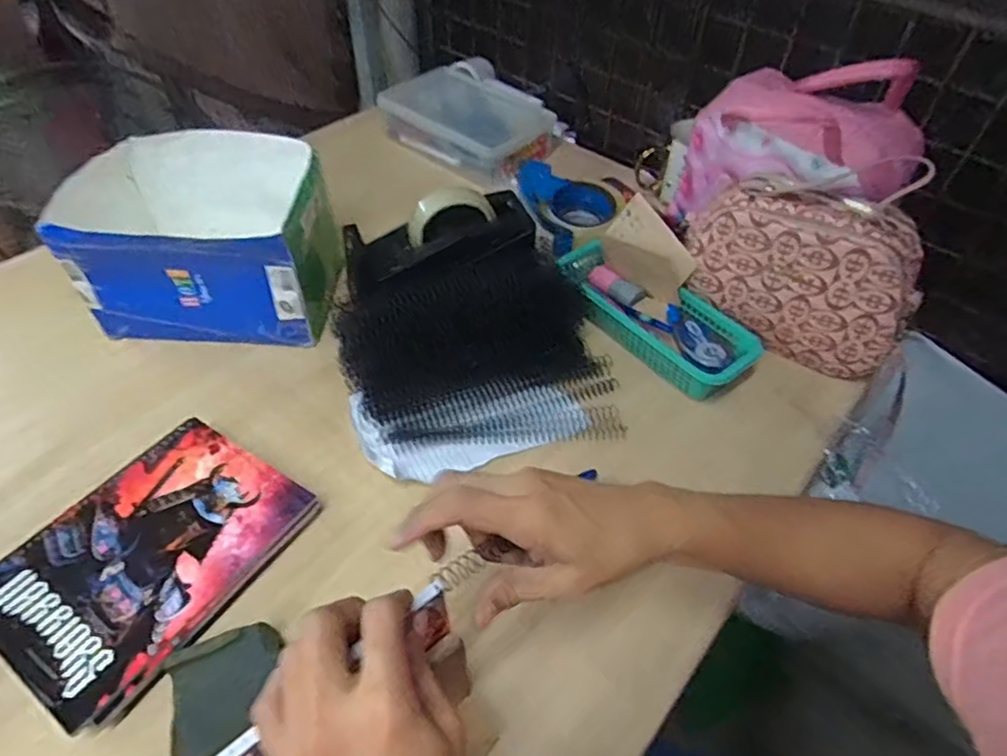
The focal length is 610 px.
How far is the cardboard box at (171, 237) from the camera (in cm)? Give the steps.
Endpoints: (36, 233), (340, 233)
Real span ≈ 31.9 cm
Span in pixels = 340 - 36 = 304 px
Distance = focal length * real span / span in pixels = 610 * 31.9 / 304 = 64.0 cm
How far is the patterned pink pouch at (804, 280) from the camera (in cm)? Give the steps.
Endpoints: (689, 282), (917, 282)
Real span ≈ 22.9 cm
Span in pixels = 917 - 689 = 228 px
Distance = focal length * real span / span in pixels = 610 * 22.9 / 228 = 61.3 cm
